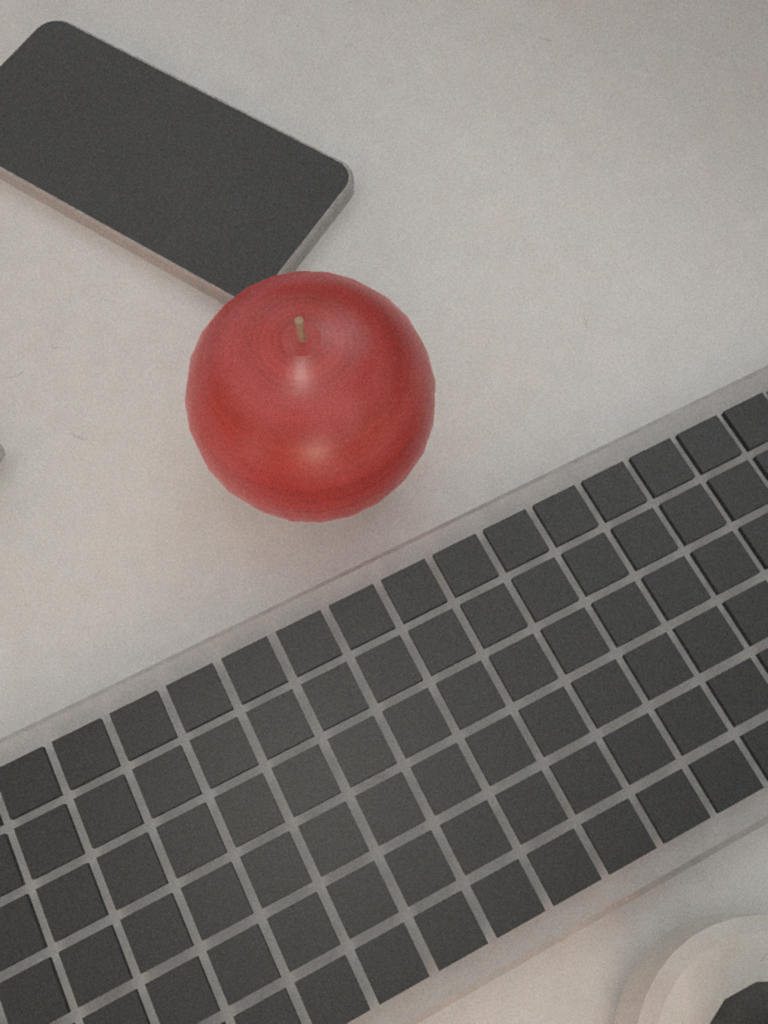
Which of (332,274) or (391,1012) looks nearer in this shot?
(391,1012)

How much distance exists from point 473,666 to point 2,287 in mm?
233

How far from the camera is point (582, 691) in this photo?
1.025 feet

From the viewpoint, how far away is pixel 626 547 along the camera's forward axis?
0.329m

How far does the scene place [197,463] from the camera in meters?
0.360

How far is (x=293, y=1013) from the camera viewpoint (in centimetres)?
28.1

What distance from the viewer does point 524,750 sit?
306mm

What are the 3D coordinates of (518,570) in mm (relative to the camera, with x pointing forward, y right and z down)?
(330, 44, 19)

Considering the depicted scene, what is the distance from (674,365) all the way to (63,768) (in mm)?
254

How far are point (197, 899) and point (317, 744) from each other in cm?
5.6

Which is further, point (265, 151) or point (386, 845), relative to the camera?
point (265, 151)

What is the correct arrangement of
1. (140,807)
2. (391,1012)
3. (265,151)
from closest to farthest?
(391,1012)
(140,807)
(265,151)

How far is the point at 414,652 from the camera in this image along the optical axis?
320 millimetres

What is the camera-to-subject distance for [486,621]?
0.321 meters

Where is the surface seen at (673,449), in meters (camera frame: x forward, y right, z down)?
(0.342, 0.099, -0.021)

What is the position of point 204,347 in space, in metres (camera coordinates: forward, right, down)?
(0.305, -0.055, -0.050)

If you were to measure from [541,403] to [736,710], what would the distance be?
0.127 metres

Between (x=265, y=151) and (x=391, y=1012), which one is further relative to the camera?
(x=265, y=151)

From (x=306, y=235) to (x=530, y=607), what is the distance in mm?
169

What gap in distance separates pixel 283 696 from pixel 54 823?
0.077m

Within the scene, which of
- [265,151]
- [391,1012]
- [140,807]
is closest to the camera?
[391,1012]

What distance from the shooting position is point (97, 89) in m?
0.411

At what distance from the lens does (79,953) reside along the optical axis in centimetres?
28.7
